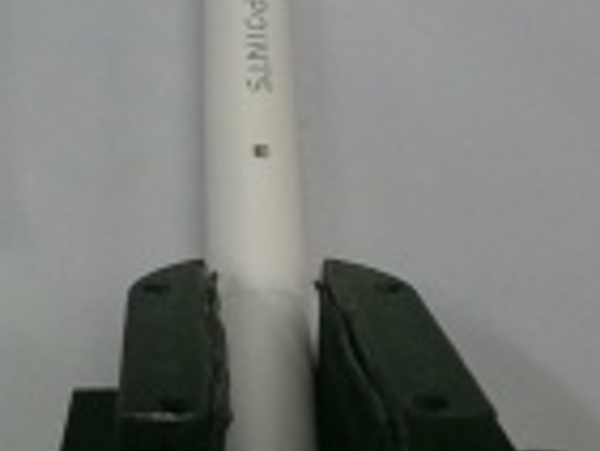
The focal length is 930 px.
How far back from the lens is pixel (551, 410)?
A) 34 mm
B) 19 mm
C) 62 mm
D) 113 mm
D)

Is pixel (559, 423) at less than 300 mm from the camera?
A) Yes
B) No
A)

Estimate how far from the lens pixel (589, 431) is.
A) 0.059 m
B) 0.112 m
B)

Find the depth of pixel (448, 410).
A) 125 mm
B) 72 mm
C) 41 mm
B)

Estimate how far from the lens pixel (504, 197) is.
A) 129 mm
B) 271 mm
A)

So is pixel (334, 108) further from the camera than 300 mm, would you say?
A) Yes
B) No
B)

